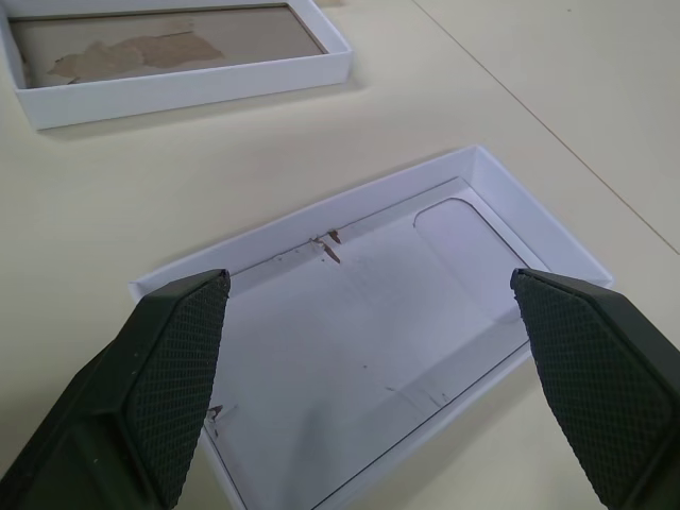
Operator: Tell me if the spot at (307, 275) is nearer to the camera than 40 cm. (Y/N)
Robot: Y.
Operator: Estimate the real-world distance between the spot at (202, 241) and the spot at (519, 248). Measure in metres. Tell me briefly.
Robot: The 3D distance between the spot at (202, 241) and the spot at (519, 248) comes to 0.161 m.
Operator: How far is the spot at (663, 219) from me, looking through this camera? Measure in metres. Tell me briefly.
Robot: In this image, the depth of the spot at (663, 219) is roughly 0.258 m.
